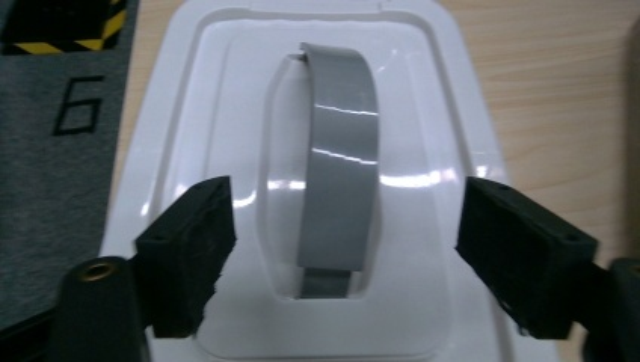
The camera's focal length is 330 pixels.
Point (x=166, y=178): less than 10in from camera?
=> yes
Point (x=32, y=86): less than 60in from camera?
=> yes
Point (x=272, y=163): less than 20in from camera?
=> yes
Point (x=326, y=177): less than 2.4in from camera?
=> no
